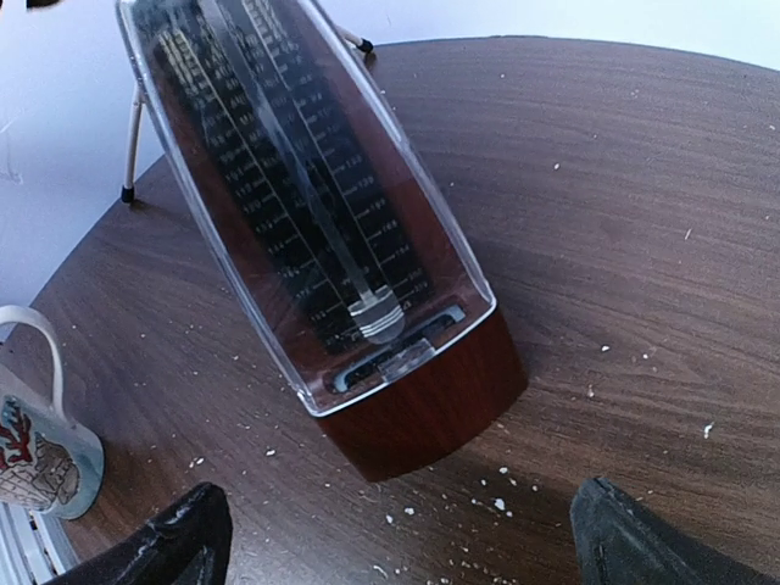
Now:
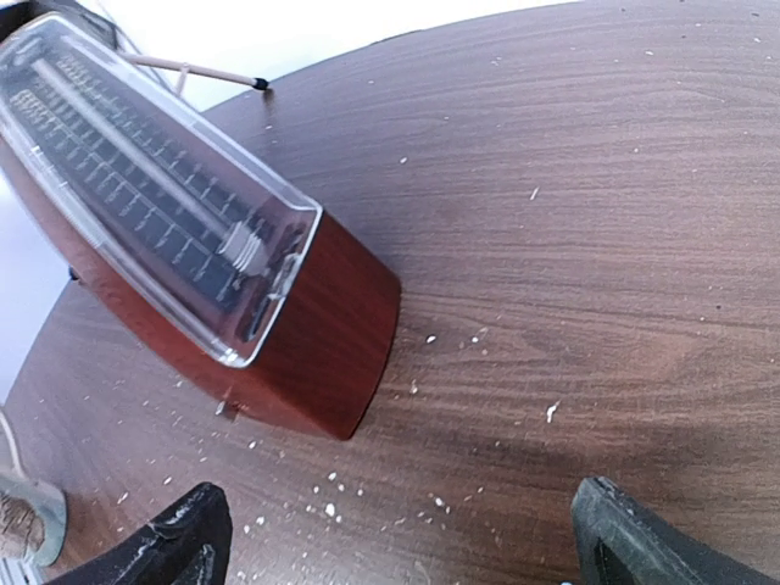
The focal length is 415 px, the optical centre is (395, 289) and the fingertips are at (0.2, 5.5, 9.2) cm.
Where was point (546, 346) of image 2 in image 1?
[703, 373]
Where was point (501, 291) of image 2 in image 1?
[666, 317]
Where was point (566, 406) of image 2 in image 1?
[719, 426]
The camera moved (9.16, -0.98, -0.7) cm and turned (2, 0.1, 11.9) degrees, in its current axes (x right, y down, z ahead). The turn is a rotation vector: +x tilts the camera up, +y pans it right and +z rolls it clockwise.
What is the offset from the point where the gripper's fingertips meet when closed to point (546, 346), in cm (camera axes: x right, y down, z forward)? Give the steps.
Same point in image 1: (703, 373)
Lens distortion: too large to triangulate
Depth by eye: about 16.6 cm
Right of the camera: about 6.4 cm
Down from the camera: about 2.4 cm
Offset = (right, down, depth) - fingertips = (6.4, 2.4, 16.6) - (0.2, 5.5, 9.2) = (6.2, -3.1, 7.4) cm
Between the fingers? no
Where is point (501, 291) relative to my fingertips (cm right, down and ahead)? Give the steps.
Same point in image 1: (666, 317)
Lens distortion: too large to triangulate
Depth by eye: about 19.2 cm
Right of the camera = (x - centre x) * depth / focal length = (501 - 395) * 19.2 / 415 = 4.9 cm
Down from the camera = (y - centre y) * depth / focal length = (291 - 289) * 19.2 / 415 = 0.1 cm
Offset = (right, down, depth) - fingertips = (4.9, 0.1, 19.2) - (0.2, 5.5, 9.2) = (4.7, -5.4, 10.0) cm
Between the fingers? no
